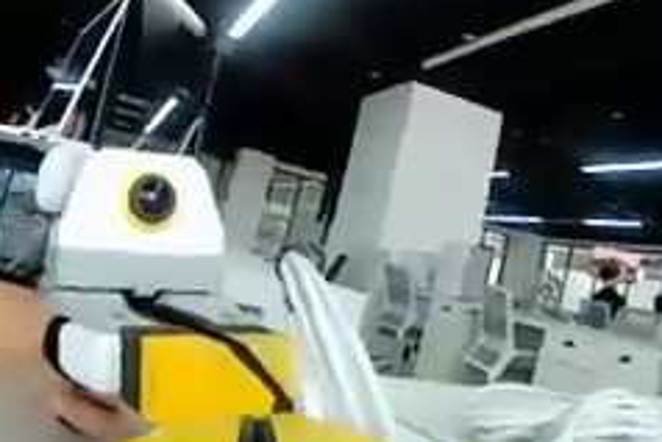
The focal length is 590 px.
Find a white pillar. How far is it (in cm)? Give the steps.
Position in the image: (424, 143)
Edges: (349, 163), (487, 196)
Size in the image = √((487 − 349)² + (196 − 163)²) = 142 px
Actual size ≈ 132.2 cm
Depth = focal length × actual size ÷ size in the image = 590 × 132.2 ÷ 142 = 549.3 cm
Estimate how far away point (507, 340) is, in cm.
304.6
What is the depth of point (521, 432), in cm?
41.6
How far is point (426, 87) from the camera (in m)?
5.112
